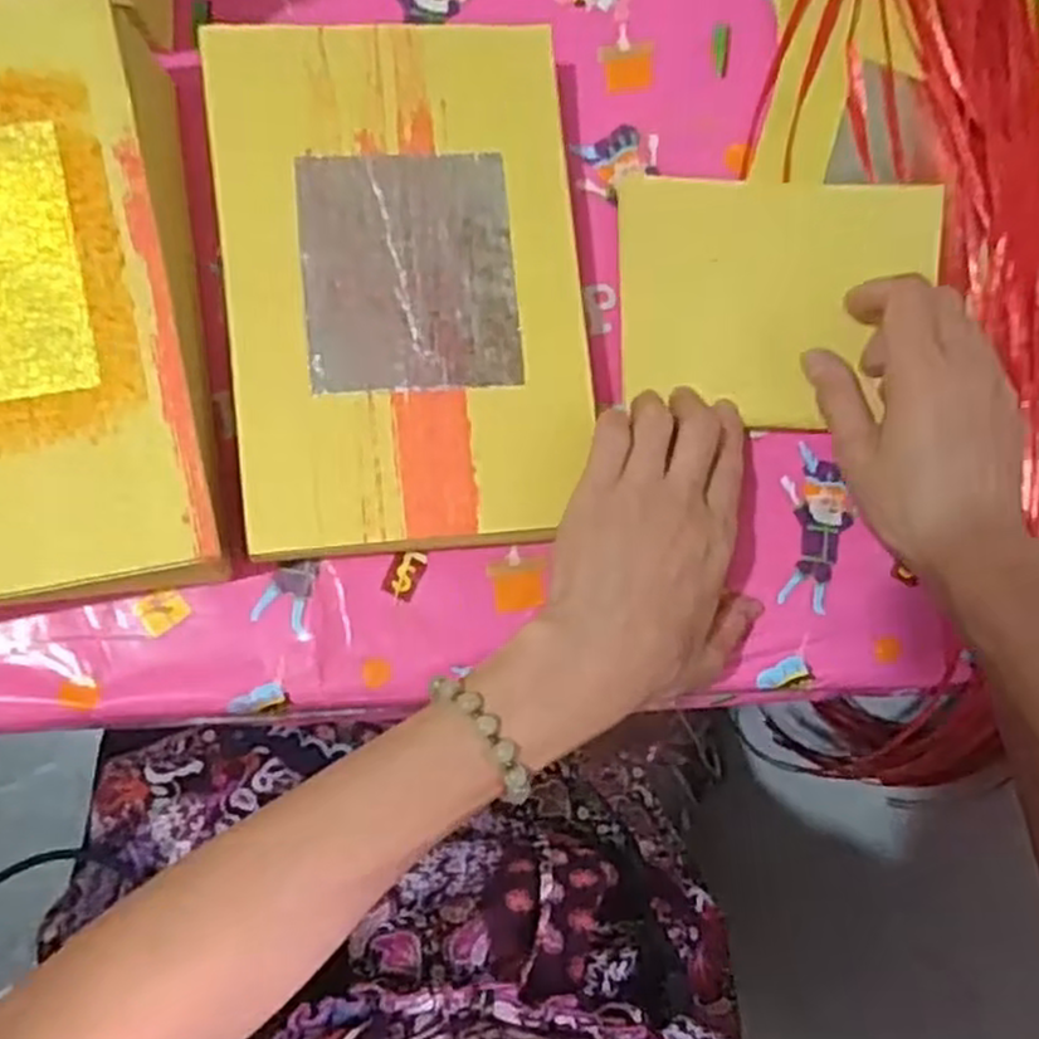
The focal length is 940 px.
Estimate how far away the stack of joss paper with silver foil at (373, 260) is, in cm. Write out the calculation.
Edge pixels: (396, 28), (396, 550)
Actual size ≈ 23.6 cm
Size in pixels = 550 - 28 = 522 px
Depth = focal length · actual size / size in pixels = 940 · 23.6 / 522 = 42.5 cm
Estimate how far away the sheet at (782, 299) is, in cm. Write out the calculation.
Edge pixels: (617, 268), (938, 268)
Actual size ≈ 15.4 cm
Size in pixels = 938 - 617 = 321 px
Depth = focal length · actual size / size in pixels = 940 · 15.4 / 321 = 45.1 cm
